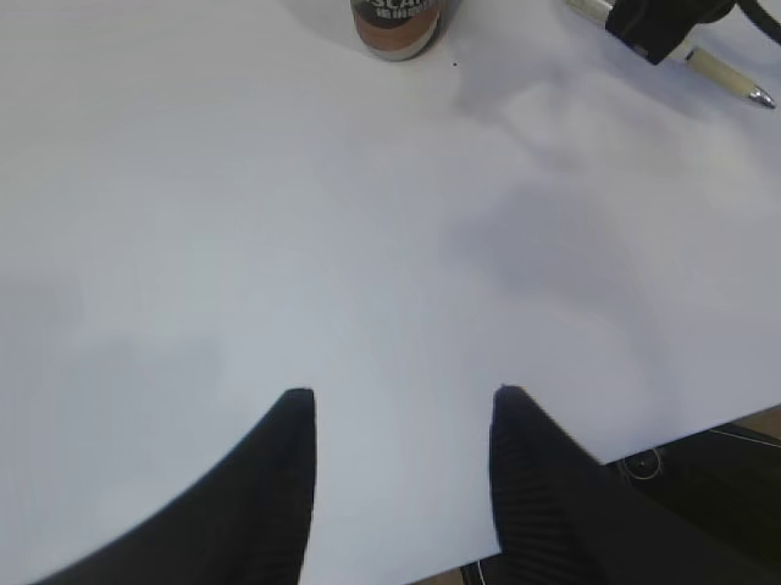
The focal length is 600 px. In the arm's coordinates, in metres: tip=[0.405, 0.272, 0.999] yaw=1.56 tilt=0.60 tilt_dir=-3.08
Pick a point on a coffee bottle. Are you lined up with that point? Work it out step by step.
Coffee bottle: pixel (397, 29)
Spot straight below the gripper: (415, 418)
Offset right in the picture ≈ -0.009 m
Offset up in the picture ≈ 0.219 m
Picture right, in the arm's axes = (cos(yaw), sin(yaw)) = (cos(1.56), sin(1.56)) = (0.011, 1.000)
Picture up, in the arm's axes = (-sin(yaw), cos(yaw)) = (-1.000, 0.011)
Move = offset right × picture right + offset up × picture up = -0.009 × (0.011, 1.000) + 0.219 × (-1.000, 0.011) = (-0.219, -0.007) m
Goal = tip + move = (0.405, 0.272) + (-0.219, -0.007) = (0.186, 0.265) m
Length of the move = √((-0.219)² + (-0.007)²) = 0.219 m
Lined up (within 0.02 m)? 0.219 ≥ 0.02, so no
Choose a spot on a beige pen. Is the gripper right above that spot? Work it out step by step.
Beige pen: pixel (687, 54)
Spot straight below the gripper: (415, 418)
Offset right in the picture ≈ 0.166 m
Offset up in the picture ≈ 0.217 m
Picture right, in the arm's axes = (cos(yaw), sin(yaw)) = (cos(1.56), sin(1.56)) = (0.011, 1.000)
Picture up, in the arm's axes = (-sin(yaw), cos(yaw)) = (-1.000, 0.011)
Move = offset right × picture right + offset up × picture up = 0.166 × (0.011, 1.000) + 0.217 × (-1.000, 0.011) = (-0.215, 0.168) m
Goal = tip + move = (0.405, 0.272) + (-0.215, 0.168) = (0.190, 0.440) m
Length of the move = √((-0.215)² + 0.168²) = 0.273 m
Lined up (within 0.02 m)? 0.273 ≥ 0.02, so no
